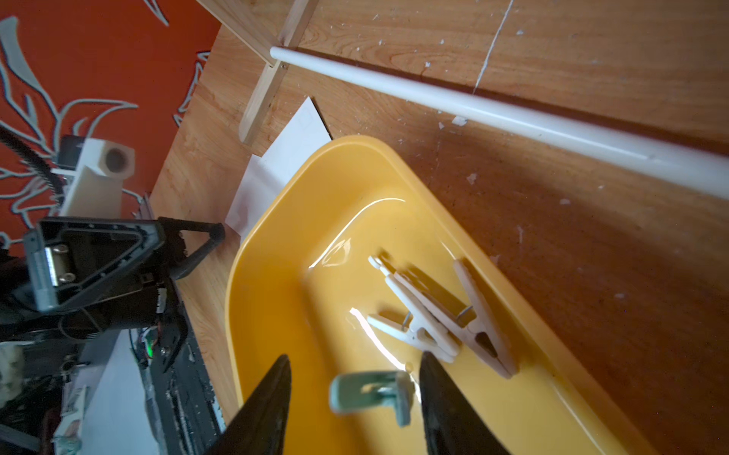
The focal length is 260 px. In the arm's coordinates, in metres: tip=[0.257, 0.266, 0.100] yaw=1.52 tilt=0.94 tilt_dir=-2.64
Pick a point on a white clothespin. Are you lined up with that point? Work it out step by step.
White clothespin: pixel (444, 348)
Where the gripper would land if it went straight down: (429, 344)
Offset right in the image ≈ 0.010 m
Offset up in the image ≈ -0.001 m
Image right, in the arm's axes = (cos(yaw), sin(yaw)) = (cos(1.52), sin(1.52)) = (0.051, 0.999)
Image up, in the arm's axes = (-sin(yaw), cos(yaw)) = (-0.999, 0.051)
Move = offset right × image right + offset up × image up = 0.010 × (0.051, 0.999) + (-0.001) × (-0.999, 0.051) = (0.002, 0.010) m
Target = tip + move = (0.257, 0.266) + (0.002, 0.010) = (0.259, 0.276) m
Distance to move = √(0.002² + 0.010²) = 0.010 m
Lined up (within 0.02 m)? 0.010 < 0.02, so yes
